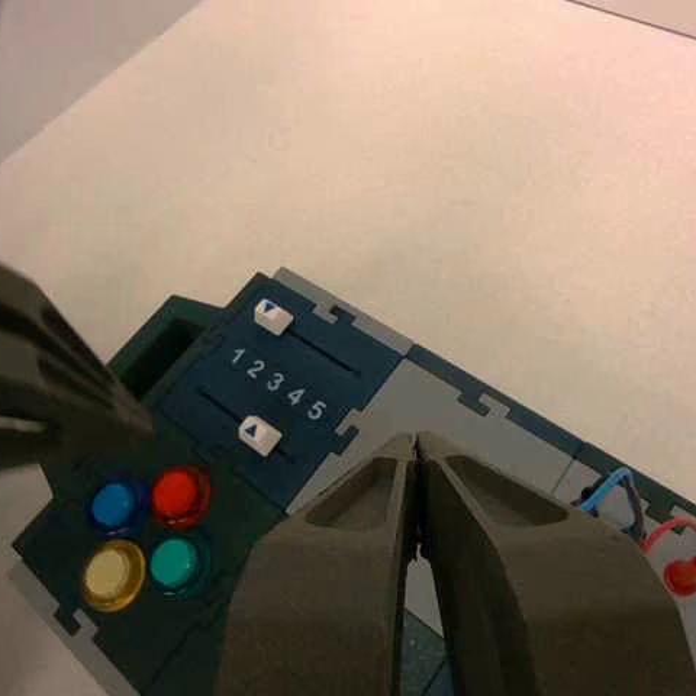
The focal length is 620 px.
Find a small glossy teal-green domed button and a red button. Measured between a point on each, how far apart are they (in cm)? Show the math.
Small glossy teal-green domed button: pixel (177, 557), depth ~ 28.8 cm
Red button: pixel (181, 486), depth ~ 30.6 cm
Gap across the image ~ 3.0 cm
Depth gap = 30.6 - 28.8 = 1.8 cm
Distance = sqrt(gap across the image**2 + depth gap**2) = sqrt(3.0**2 + 1.8**2) = 3.5 cm
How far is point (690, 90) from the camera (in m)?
0.49
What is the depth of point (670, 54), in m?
0.51
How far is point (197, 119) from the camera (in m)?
0.58
